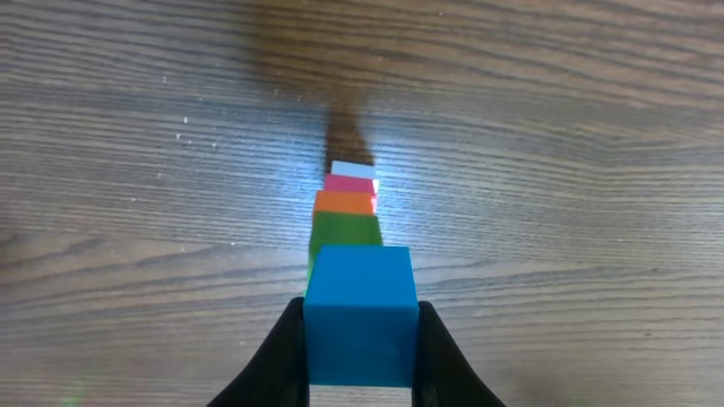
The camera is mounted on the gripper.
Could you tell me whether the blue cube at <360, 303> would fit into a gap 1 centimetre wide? no
